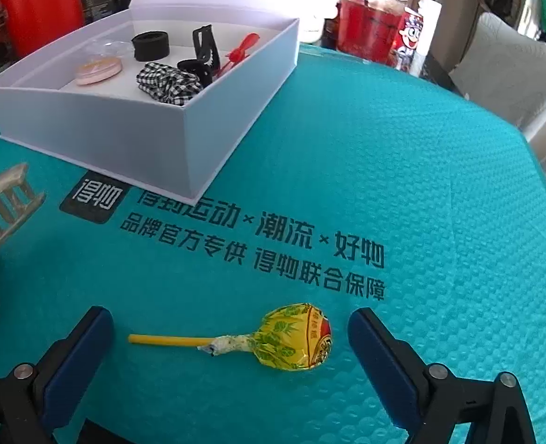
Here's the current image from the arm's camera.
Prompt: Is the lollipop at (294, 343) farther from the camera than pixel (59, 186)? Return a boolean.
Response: false

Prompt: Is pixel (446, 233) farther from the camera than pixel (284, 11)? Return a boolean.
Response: false

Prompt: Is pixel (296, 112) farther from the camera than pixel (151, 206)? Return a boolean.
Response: true

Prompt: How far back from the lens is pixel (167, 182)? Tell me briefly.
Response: Close to 14.1 cm.

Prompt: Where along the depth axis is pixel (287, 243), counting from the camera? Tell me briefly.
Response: Roughly 14.0 cm from the viewpoint.

